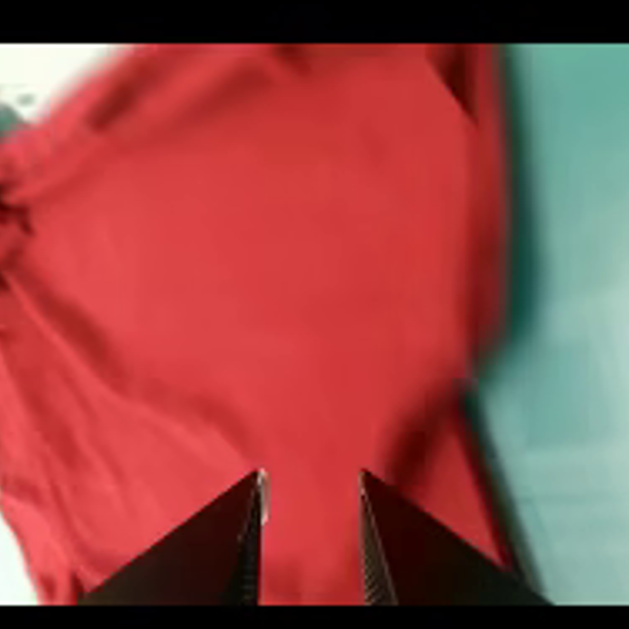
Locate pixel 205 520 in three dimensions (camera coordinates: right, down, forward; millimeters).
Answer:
(-20, 37, 135)

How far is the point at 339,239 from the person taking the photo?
0.317 m

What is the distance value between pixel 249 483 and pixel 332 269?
6.97 inches

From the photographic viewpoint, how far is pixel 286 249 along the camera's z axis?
0.340 meters

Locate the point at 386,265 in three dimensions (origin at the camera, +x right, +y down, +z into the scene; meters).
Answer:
(0.028, -0.019, 0.302)

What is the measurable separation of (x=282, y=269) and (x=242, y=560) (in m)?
0.219

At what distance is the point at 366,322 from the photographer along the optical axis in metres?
0.313

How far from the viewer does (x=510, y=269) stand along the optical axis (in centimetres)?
27.0

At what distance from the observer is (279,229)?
0.341 m

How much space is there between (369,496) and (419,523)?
1.5 cm

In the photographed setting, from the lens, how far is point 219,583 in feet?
0.391

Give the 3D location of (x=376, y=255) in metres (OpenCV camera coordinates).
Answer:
(0.024, -0.023, 0.305)

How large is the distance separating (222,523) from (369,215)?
0.191 m

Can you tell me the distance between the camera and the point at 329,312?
1.075ft

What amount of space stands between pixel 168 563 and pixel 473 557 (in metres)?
0.048

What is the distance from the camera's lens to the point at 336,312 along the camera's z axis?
1.064 ft

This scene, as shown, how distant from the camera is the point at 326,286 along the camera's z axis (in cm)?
32.6
